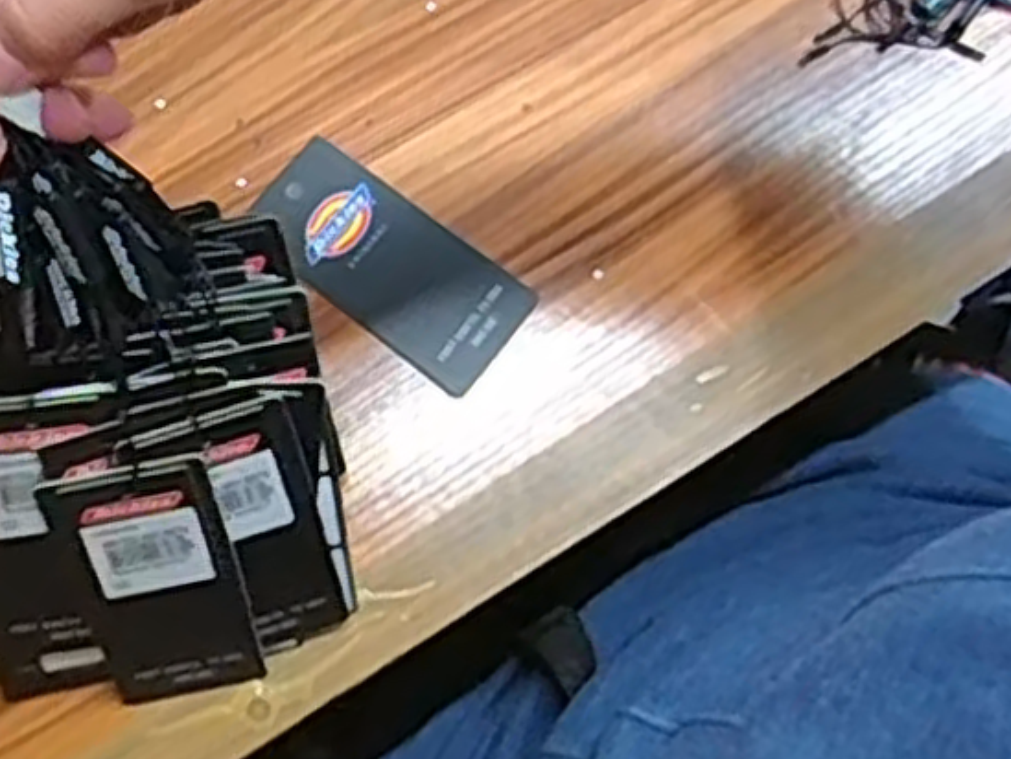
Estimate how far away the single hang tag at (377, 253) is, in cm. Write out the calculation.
Edges: (273, 179), (500, 355)
Real size ≈ 10.8 cm
Apparent size = √((500 − 273)² + (355 − 179)²) = 287 px
Focal length ≈ 1220 px
Distance from the camera = focal length × real size ÷ apparent size = 1220 × 10.8 ÷ 287 = 45.9 cm
